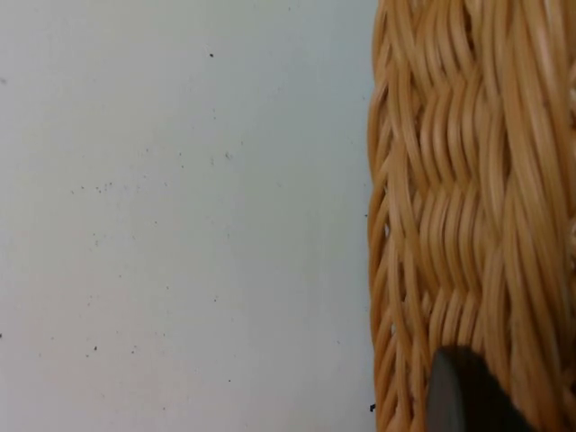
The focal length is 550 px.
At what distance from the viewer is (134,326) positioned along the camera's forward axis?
0.224 metres

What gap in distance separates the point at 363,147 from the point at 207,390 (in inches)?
5.54

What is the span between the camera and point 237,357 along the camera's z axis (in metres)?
0.249

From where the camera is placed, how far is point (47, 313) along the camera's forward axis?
0.674ft

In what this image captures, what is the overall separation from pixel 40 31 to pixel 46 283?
0.307 ft

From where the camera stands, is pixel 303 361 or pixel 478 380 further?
pixel 303 361

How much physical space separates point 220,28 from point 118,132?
7.0cm

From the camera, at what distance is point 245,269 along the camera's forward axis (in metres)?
0.254

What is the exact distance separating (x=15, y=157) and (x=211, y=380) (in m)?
0.120

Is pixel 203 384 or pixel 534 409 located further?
pixel 203 384

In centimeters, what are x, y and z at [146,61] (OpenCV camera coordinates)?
(-6.0, -6.8, 23.1)

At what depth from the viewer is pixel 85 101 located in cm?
21.6

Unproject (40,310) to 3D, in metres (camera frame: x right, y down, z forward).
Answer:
(-0.092, 0.031, 0.204)

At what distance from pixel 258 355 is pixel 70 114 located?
0.430ft

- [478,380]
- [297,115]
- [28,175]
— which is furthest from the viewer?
[297,115]

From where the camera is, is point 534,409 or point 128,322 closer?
point 534,409

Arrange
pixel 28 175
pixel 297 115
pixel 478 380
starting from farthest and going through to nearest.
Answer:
pixel 297 115
pixel 28 175
pixel 478 380

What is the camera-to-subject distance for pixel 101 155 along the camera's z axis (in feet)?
0.719

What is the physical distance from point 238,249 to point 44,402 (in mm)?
98

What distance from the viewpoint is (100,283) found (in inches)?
8.54

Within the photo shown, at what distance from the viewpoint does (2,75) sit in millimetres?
200

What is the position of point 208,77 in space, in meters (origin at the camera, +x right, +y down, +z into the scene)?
(-0.037, -0.066, 0.247)

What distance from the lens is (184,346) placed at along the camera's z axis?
23.6cm
